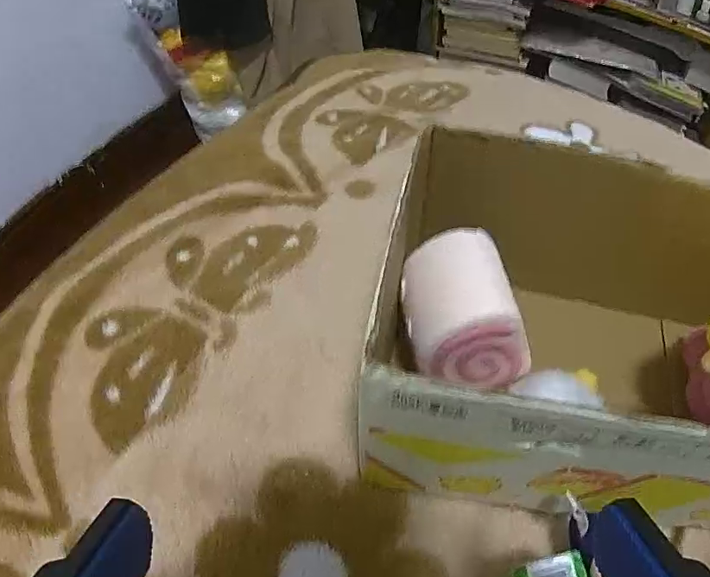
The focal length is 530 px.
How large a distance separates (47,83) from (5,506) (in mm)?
994

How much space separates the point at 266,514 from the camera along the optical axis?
234 millimetres

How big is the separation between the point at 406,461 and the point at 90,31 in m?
1.146

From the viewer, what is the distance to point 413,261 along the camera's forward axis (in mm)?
244

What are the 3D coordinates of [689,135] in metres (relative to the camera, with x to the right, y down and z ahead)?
(0.772, -0.383, 1.037)

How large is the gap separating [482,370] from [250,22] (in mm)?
1026

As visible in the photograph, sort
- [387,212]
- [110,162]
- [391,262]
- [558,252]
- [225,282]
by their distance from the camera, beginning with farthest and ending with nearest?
1. [110,162]
2. [387,212]
3. [225,282]
4. [558,252]
5. [391,262]

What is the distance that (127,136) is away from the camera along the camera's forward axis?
1.192m

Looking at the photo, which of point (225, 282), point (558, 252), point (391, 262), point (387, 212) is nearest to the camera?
point (391, 262)

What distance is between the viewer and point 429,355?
8.98 inches

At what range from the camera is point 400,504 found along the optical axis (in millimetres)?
239

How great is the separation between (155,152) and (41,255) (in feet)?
1.304

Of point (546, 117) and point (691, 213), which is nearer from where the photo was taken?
point (691, 213)

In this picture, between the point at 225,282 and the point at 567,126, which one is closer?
the point at 225,282

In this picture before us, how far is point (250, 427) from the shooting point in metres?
0.265

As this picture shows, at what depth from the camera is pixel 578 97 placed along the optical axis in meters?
0.545

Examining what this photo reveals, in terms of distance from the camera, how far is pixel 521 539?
22.6cm

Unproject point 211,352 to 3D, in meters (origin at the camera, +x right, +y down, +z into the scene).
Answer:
(-0.081, 0.035, 0.293)

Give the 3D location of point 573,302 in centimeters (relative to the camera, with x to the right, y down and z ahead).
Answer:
(13.7, 0.7, 31.8)

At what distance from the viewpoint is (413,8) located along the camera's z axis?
110.8 cm

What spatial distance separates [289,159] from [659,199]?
301mm

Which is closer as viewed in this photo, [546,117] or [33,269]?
[546,117]

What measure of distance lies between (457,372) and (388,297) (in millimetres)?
62
